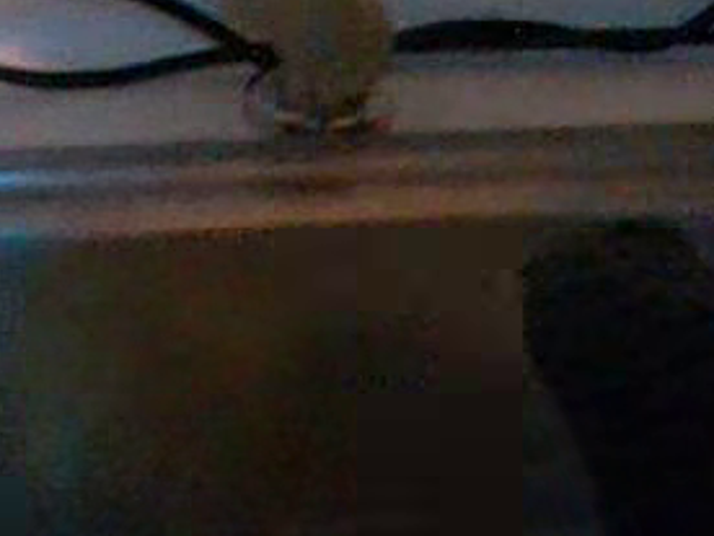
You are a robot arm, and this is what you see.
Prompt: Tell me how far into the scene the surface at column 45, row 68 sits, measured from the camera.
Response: About 0.309m.

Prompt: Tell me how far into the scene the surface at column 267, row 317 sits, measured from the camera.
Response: About 0.275m.

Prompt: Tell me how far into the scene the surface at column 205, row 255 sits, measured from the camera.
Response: About 0.263m.

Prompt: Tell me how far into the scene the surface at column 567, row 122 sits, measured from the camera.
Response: About 0.318m.

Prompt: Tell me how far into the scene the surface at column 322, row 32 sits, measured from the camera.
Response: About 0.261m.

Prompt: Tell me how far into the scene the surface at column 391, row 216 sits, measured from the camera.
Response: About 0.271m.

